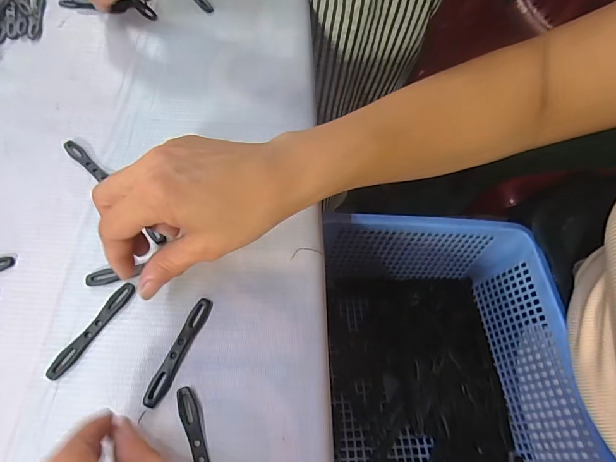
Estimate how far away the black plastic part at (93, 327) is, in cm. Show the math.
Edge pixels: (133, 284), (48, 379)
Actual size ≈ 8.1 cm
Size in the image = sqrt((133 - 48)^2 + (379 - 284)^2) = 127 px
Focal length ≈ 370 px
Distance = focal length * actual size / size in the image = 370 * 8.1 / 127 = 23.6 cm
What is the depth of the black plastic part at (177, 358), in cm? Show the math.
Edge pixels: (206, 298), (147, 408)
Actual size ≈ 7.8 cm
Size in the image = sqrt((206 - 147)^2 + (408 - 298)^2) = 125 px
Distance = focal length * actual size / size in the image = 370 * 7.8 / 125 = 23.1 cm
